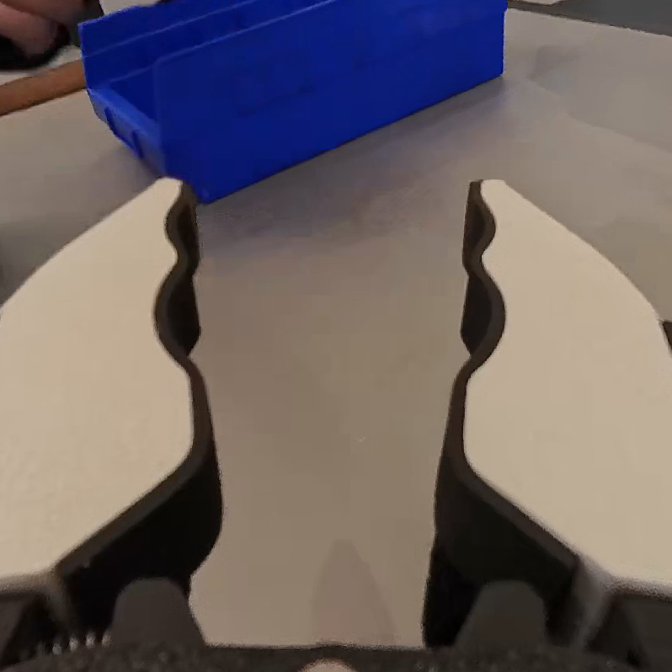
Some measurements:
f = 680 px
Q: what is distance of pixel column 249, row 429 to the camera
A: 10.8 in
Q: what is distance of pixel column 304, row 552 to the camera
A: 9.0 in
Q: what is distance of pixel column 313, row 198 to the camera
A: 16.5 in
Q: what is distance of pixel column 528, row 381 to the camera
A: 3.3 in
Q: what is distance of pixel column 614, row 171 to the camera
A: 14.6 in
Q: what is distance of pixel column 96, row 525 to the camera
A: 2.7 in
